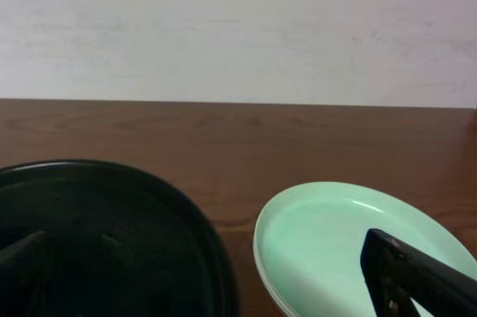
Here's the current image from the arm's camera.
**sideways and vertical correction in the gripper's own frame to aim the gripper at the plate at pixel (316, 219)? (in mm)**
Shift 119 mm right and 137 mm down.

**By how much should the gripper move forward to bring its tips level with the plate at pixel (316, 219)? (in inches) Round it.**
Estimated 8 in.

